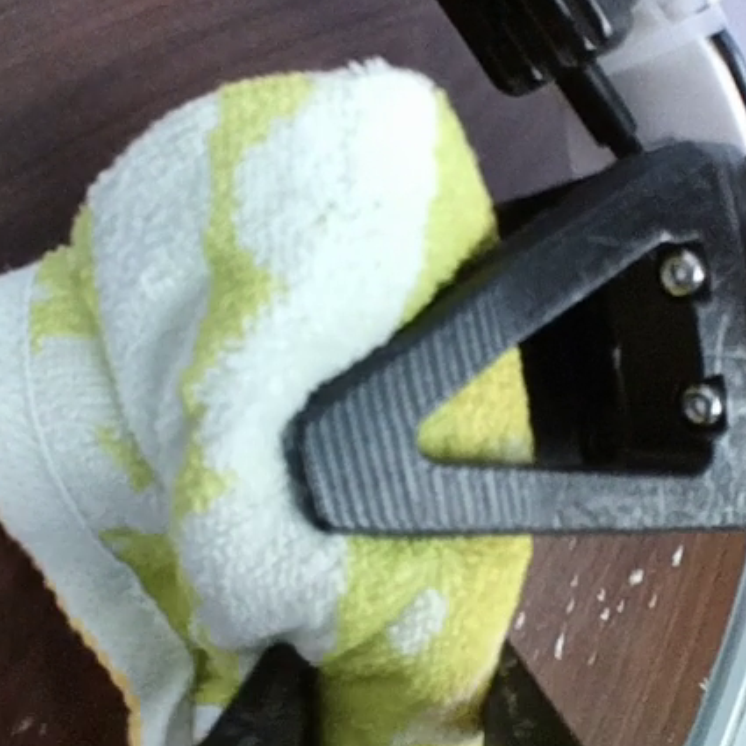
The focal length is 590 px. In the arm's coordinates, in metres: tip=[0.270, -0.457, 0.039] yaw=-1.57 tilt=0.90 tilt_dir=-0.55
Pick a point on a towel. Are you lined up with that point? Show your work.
Towel: pixel (253, 248)
Going straight down, the gripper lands at: (306, 633)
Offset right in the picture ≈ -0.039 m
Offset up in the picture ≈ 0.051 m
Picture right, in the arm's axes = (cos(yaw), sin(yaw)) = (cos(-1.57), sin(-1.57)) = (0.001, -1.000)
Picture up, in the arm's axes = (-sin(yaw), cos(yaw)) = (1.000, 0.001)
Move = offset right * picture right + offset up * picture up = -0.039 * (0.001, -1.000) + 0.051 * (1.000, 0.001) = (0.051, 0.039) m
Target = tip + move = (0.270, -0.457) + (0.051, 0.039) = (0.321, -0.418) m
Length of the move = sqrt(0.051^2 + 0.039^2) = 0.064 m
Lined up (within 0.02 m)? 0.064 >= 0.02, so no
